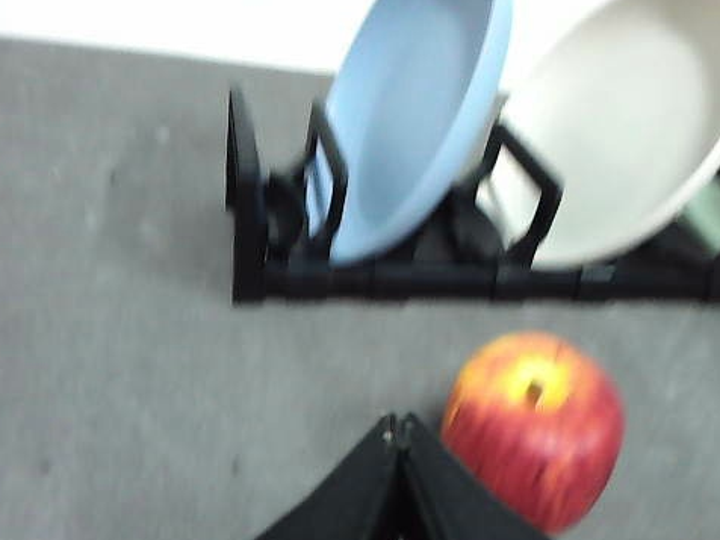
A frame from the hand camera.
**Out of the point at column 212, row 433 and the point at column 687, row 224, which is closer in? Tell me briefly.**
The point at column 212, row 433 is in front.

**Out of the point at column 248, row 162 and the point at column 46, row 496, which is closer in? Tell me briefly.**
The point at column 46, row 496 is in front.

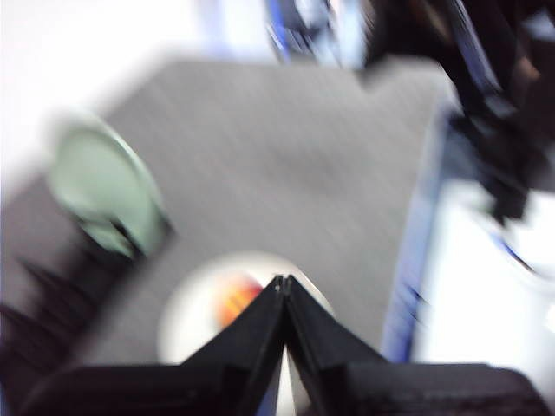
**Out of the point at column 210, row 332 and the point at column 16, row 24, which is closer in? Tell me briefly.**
The point at column 210, row 332 is in front.

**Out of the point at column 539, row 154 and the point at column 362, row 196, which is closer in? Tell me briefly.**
The point at column 539, row 154 is in front.

